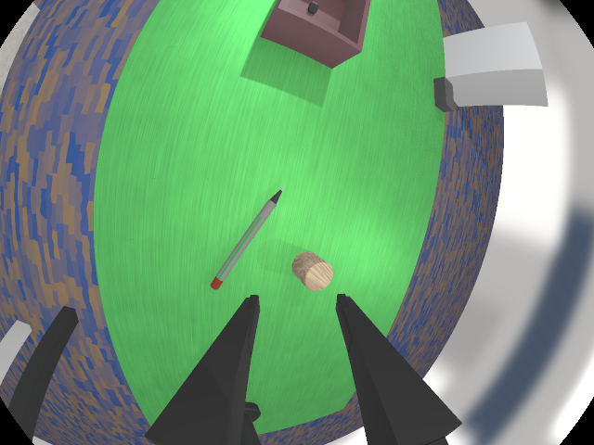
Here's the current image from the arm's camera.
Operator: How long would a straight line from the marker at (245, 240) to the bin at (316, 33) be?
a. 12.2 centimetres
b. 5.9 centimetres
c. 25.0 centimetres
Robot: c
Operator: Compute the norm of the vector from the block at (444, 95) to the cylinder at (312, 271).
a. 69.6 centimetres
b. 44.3 centimetres
c. 109.4 centimetres
Robot: b
Operator: which one is more distant the block at (444, 95) or the plug at (313, 7)
a. the plug
b. the block
Robot: b
